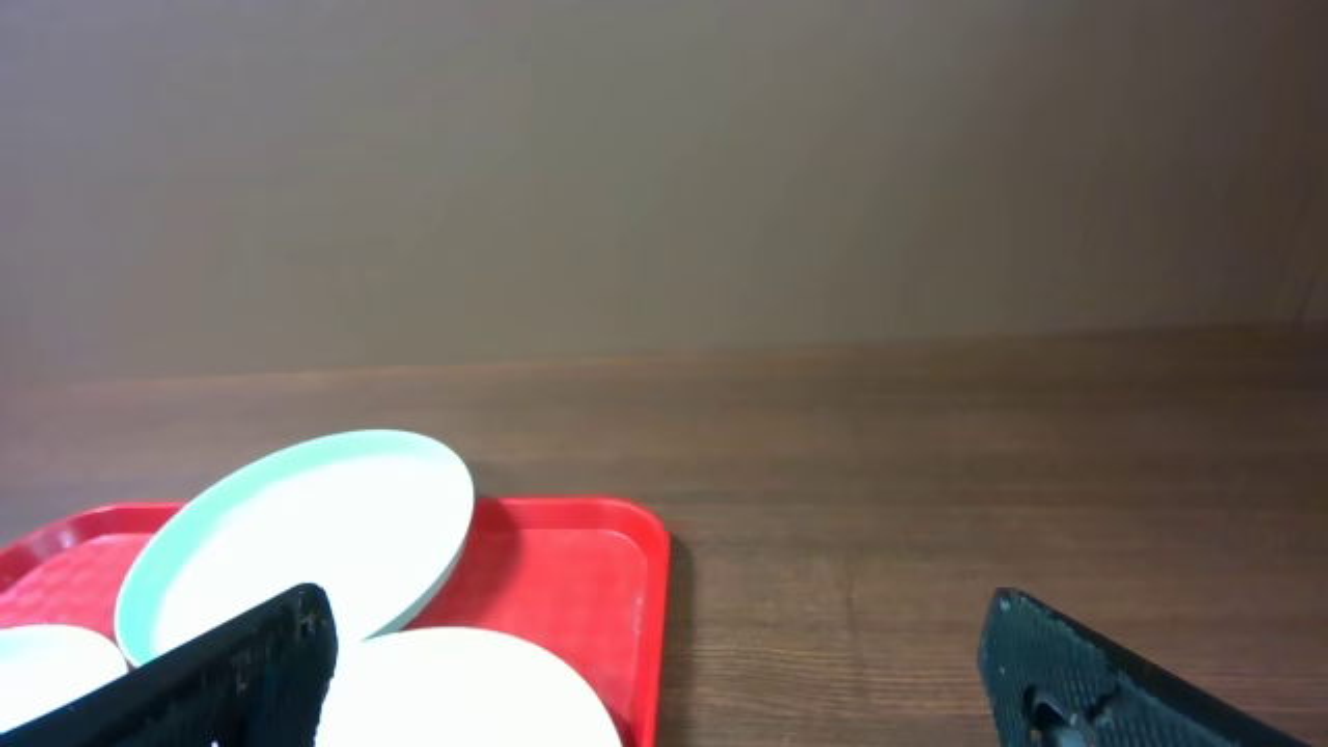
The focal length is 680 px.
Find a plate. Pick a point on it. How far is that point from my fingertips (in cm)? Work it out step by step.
Where the fingertips would meet: at (656, 618), depth ≈ 9.5 cm
Plate: at (343, 511), depth ≈ 41.9 cm
Ahead = object depth - fingertip depth = 41.9 - 9.5 = 32.4 cm
Right of the fingertips ≈ -19.6 cm
Down from the fingertips ≈ 5.3 cm
Distance = sqrt(ahead^2 + right^2 + down^2) = sqrt(32.4^2 + (-19.6)^2 + 5.3^2) = 38.2 cm
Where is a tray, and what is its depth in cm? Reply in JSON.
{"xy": [561, 577], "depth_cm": 36.5}
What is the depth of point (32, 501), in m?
0.477
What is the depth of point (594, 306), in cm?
61.1
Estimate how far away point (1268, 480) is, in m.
0.397
